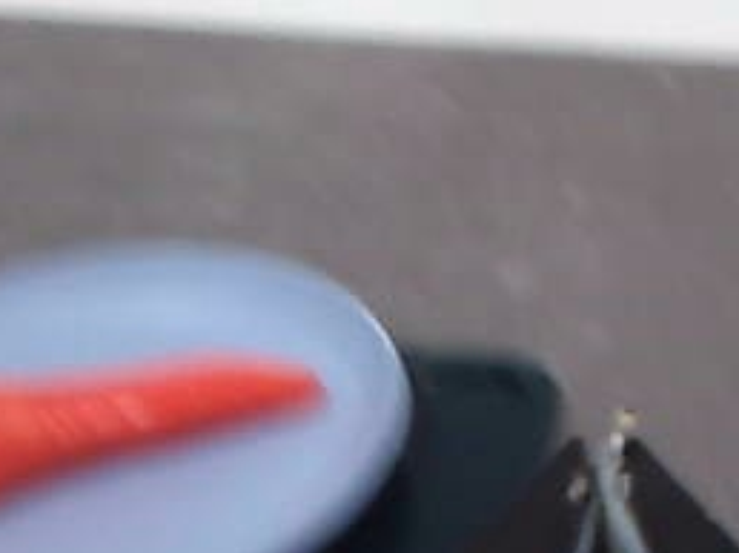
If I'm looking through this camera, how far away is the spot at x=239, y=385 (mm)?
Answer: about 460 mm
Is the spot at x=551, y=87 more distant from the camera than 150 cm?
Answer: no
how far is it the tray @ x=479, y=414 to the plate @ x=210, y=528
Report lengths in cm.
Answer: about 10 cm
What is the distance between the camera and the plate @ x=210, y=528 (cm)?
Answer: about 43 cm
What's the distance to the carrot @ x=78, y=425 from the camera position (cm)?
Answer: about 44 cm
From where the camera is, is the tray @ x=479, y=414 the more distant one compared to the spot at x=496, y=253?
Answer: no
